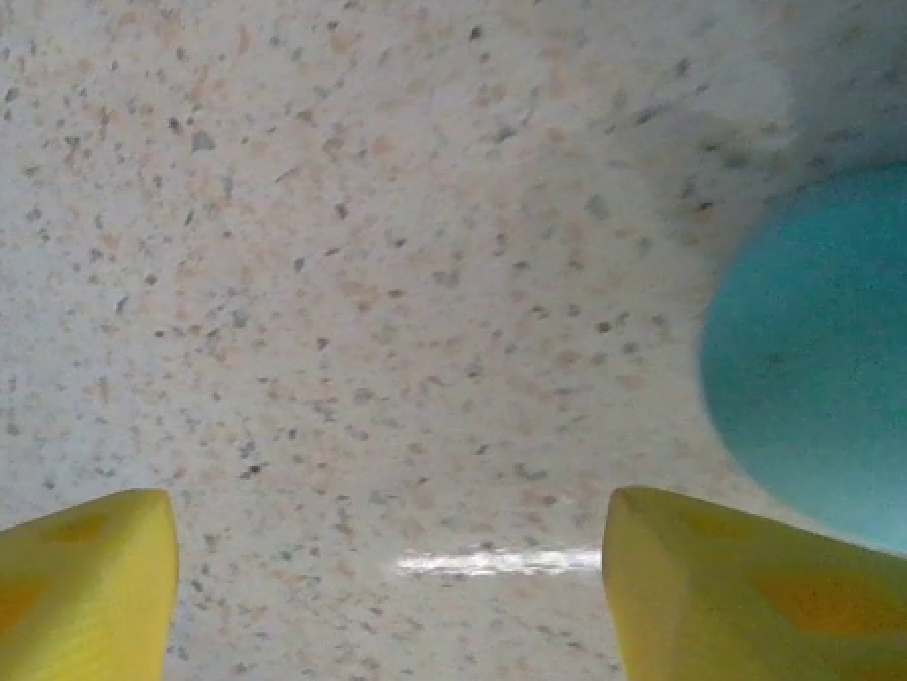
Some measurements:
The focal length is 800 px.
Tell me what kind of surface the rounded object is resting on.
It is resting on a pale, speckled surface.
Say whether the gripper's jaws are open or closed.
The gripper's jaws are open, with a wide gap between them.
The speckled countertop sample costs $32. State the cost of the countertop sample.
The countertop sample costs $32.
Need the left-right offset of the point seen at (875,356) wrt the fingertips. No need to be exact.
5cm to the right
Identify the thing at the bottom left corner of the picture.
A yellow gripper finger
